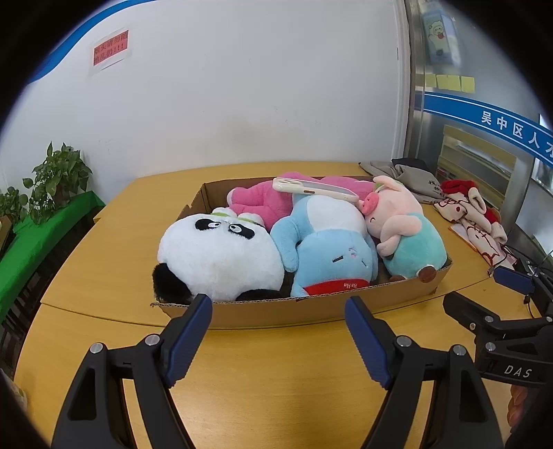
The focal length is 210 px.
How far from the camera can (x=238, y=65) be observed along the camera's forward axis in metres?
0.638

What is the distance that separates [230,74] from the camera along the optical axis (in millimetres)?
657

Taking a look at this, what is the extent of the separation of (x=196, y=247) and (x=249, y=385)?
17.6 centimetres

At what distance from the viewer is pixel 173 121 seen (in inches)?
29.10

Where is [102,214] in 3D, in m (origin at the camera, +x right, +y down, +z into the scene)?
(-0.625, -0.083, 0.565)

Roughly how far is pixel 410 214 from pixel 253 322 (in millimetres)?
264

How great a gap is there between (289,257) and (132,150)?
0.972 metres

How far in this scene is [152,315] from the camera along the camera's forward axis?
281 millimetres

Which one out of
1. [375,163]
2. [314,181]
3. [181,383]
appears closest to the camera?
[181,383]

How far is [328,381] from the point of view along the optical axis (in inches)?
8.27

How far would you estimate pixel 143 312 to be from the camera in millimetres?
284

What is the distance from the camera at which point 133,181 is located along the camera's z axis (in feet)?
2.711

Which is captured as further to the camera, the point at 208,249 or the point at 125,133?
the point at 125,133

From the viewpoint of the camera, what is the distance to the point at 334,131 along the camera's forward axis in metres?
0.846

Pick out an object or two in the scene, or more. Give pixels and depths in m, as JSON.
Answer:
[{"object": "wooden table", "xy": [263, 373], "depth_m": 0.223}, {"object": "teal outfit", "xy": [404, 235], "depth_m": 0.258}, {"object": "blue plush", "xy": [332, 252], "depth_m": 0.256}, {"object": "pink plush", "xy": [259, 204], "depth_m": 0.434}, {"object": "panda plush", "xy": [214, 252], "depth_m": 0.214}, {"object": "cream phone case", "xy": [315, 188], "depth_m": 0.327}]

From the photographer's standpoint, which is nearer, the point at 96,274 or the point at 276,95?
the point at 96,274

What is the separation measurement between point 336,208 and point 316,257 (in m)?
0.084

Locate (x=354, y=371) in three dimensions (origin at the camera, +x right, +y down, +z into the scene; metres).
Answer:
(0.097, 0.169, 0.217)
